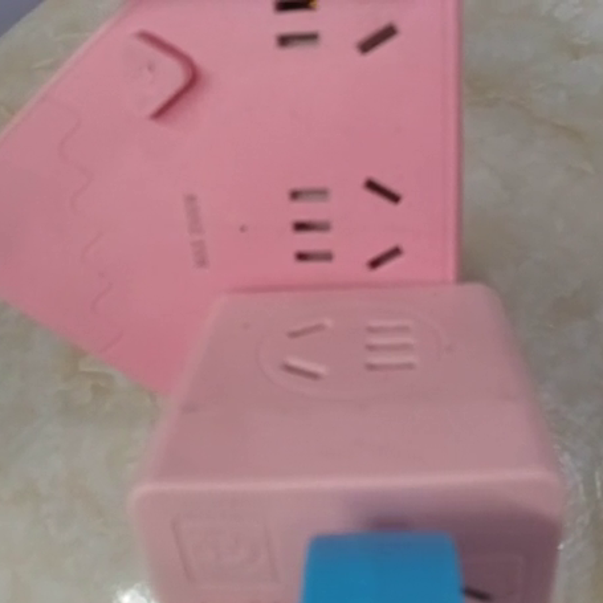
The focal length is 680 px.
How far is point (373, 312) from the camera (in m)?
0.120
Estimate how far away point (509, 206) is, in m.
0.302
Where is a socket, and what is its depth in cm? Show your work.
Position in the image: (293, 438)
Edge pixels: (145, 460), (555, 460)
Span in the image = 555 − 145 = 410 px
Real span ≈ 5.4 cm
Depth = focal length × real span / span in the image = 680 × 5.4 / 410 = 9.0 cm
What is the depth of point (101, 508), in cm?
27.5
